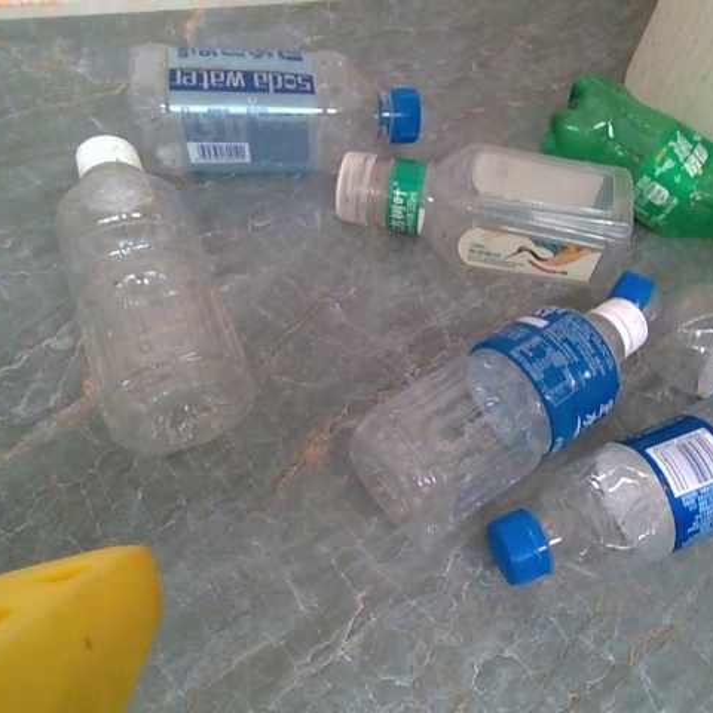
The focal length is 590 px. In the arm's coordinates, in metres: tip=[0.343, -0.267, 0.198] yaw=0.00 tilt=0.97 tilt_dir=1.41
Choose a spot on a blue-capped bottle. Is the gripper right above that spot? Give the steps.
Blue-capped bottle: pixel (214, 110)
Going straight down, the gripper lands at: (346, 638)
Gap right in the picture ≈ -0.090 m
Gap up in the picture ≈ 0.248 m
Picture right, in the arm's axes = (cos(yaw), sin(yaw)) = (cos(0.00), sin(0.00)) = (1.000, 0.000)
Picture up, in the arm's axes = (-sin(yaw), cos(yaw)) = (0.000, 1.000)
Move = gap right · picture right + gap up · picture up = -0.090 · (1.000, 0.000) + 0.248 · (0.000, 1.000) = (-0.090, 0.248) m
New position = tip + move = (0.343, -0.267) + (-0.090, 0.248) = (0.253, -0.019) m
Length of the move = √((-0.090)² + 0.248²) = 0.264 m
Lined up (within 0.02 m)? 0.264 ≥ 0.02, so no
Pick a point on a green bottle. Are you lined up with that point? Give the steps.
Green bottle: pixel (689, 192)
Going straight down, the gripper lands at: (346, 638)
Gap right in the picture ≈ 0.186 m
Gap up in the picture ≈ 0.242 m
Picture right, in the arm's axes = (cos(yaw), sin(yaw)) = (cos(0.00), sin(0.00)) = (1.000, 0.000)
Picture up, in the arm's axes = (-sin(yaw), cos(yaw)) = (0.000, 1.000)
Move = gap right · picture right + gap up · picture up = 0.186 · (1.000, 0.000) + 0.242 · (0.000, 1.000) = (0.186, 0.242) m
New position = tip + move = (0.343, -0.267) + (0.186, 0.242) = (0.529, -0.025) m
Length of the move = √(0.186² + 0.242²) = 0.305 m
Lined up (within 0.02 m)? 0.305 ≥ 0.02, so no
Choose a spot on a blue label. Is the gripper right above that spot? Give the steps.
Blue label: pixel (557, 348)
Going straight down, the gripper lands at: (346, 638)
Gap right in the picture ≈ 0.082 m
Gap up in the picture ≈ 0.116 m
Picture right, in the arm's axes = (cos(yaw), sin(yaw)) = (cos(0.00), sin(0.00)) = (1.000, 0.000)
Picture up, in the arm's axes = (-sin(yaw), cos(yaw)) = (0.000, 1.000)
Move = gap right · picture right + gap up · picture up = 0.082 · (1.000, 0.000) + 0.116 · (0.000, 1.000) = (0.082, 0.116) m
New position = tip + move = (0.343, -0.267) + (0.082, 0.116) = (0.425, -0.151) m
Length of the move = √(0.082² + 0.116²) = 0.142 m
Lined up (within 0.02 m)? 0.142 ≥ 0.02, so no
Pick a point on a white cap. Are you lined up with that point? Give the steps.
White cap: pixel (101, 149)
Going straight down, the gripper lands at: (346, 638)
Gap right in the picture ≈ -0.141 m
Gap up in the picture ≈ 0.218 m
Picture right, in the arm's axes = (cos(yaw), sin(yaw)) = (cos(0.00), sin(0.00)) = (1.000, 0.000)
Picture up, in the arm's axes = (-sin(yaw), cos(yaw)) = (0.000, 1.000)
Move = gap right · picture right + gap up · picture up = -0.141 · (1.000, 0.000) + 0.218 · (0.000, 1.000) = (-0.141, 0.218) m
New position = tip + move = (0.343, -0.267) + (-0.141, 0.218) = (0.202, -0.049) m
Length of the move = √((-0.141)² + 0.218²) = 0.260 m
Lined up (within 0.02 m)? 0.260 ≥ 0.02, so no
